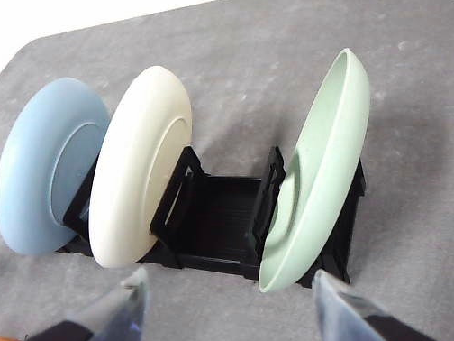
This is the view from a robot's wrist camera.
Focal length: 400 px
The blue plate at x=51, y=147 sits 329 mm from the gripper's fingertips.
